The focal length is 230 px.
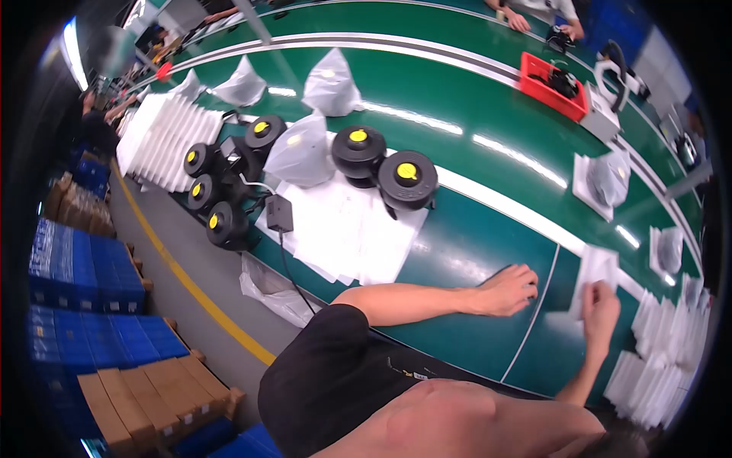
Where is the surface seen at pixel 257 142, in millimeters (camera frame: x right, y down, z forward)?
(-256, -228, 500)

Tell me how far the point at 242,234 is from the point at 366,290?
34.0cm

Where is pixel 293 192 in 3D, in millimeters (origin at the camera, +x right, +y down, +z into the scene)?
(-177, -109, 573)

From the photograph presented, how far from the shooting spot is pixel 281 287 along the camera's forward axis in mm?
1142

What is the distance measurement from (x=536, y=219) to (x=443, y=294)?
0.29 m

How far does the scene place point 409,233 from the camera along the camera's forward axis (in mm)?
492

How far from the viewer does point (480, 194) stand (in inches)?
18.15

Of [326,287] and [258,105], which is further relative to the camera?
[258,105]

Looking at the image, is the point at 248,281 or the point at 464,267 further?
the point at 248,281

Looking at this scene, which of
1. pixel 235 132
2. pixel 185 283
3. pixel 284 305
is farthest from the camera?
pixel 185 283

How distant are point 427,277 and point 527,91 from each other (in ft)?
2.17

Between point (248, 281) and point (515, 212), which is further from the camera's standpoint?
point (248, 281)

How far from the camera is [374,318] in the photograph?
0.40 metres

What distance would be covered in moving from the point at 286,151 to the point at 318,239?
0.690ft

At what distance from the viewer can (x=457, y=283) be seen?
451 mm

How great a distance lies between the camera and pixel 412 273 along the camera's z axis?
18.96 inches

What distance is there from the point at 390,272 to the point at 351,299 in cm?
11.8

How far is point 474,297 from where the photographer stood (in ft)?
1.29

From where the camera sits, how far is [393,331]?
1.443ft

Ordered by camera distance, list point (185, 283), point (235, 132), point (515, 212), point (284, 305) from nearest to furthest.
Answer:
point (515, 212) < point (235, 132) < point (284, 305) < point (185, 283)

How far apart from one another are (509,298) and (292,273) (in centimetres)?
47.3

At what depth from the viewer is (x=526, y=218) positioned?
0.43 metres

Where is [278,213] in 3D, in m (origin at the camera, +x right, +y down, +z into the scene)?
(-0.189, -0.049, 0.499)
